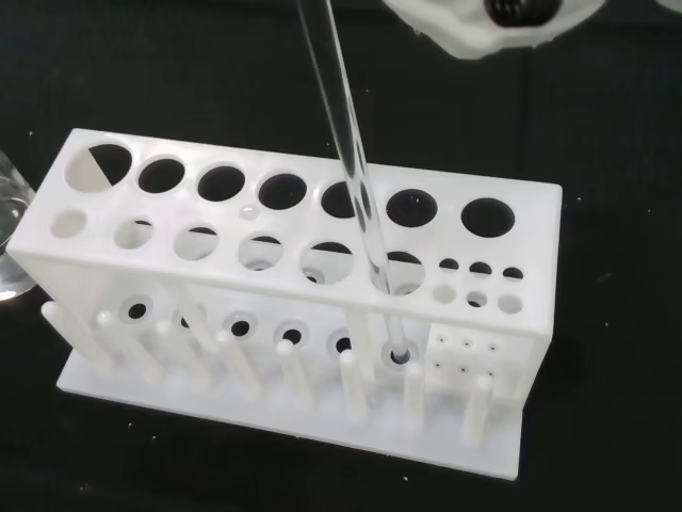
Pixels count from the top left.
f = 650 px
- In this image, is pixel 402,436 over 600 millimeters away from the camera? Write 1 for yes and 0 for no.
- 0
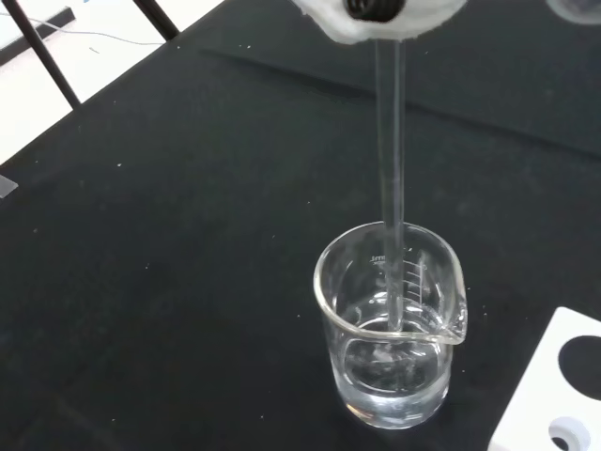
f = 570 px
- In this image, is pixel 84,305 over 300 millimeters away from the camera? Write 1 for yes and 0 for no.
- 1
